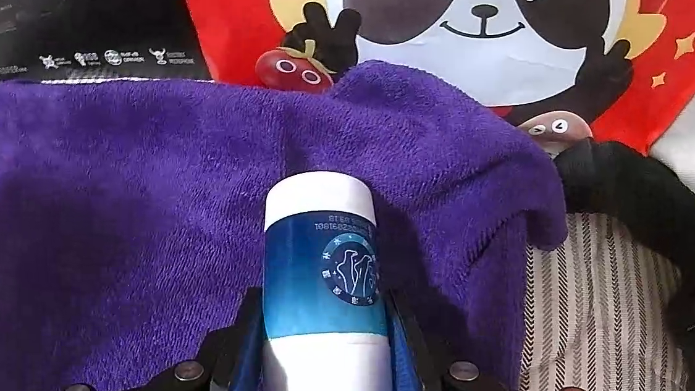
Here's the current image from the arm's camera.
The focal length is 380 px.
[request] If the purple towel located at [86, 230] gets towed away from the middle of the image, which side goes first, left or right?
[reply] left
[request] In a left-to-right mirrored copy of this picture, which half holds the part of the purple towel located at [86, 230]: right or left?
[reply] right
